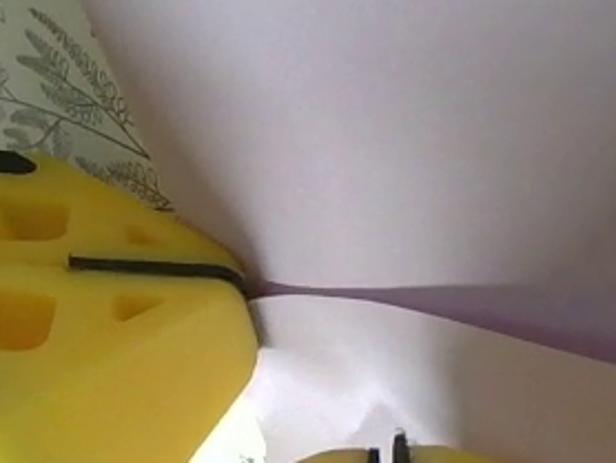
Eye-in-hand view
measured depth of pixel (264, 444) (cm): 14.0
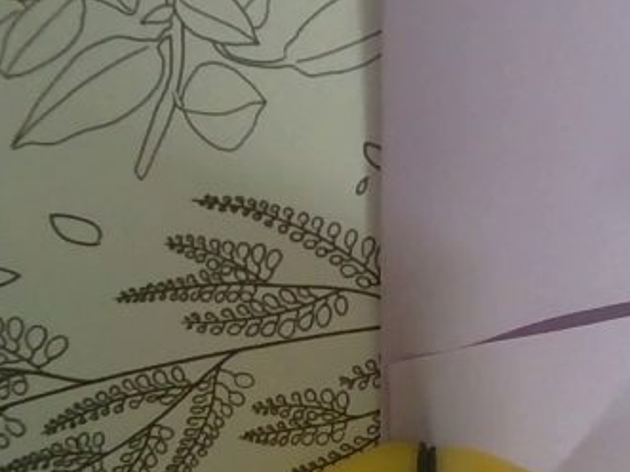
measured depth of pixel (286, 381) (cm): 9.1
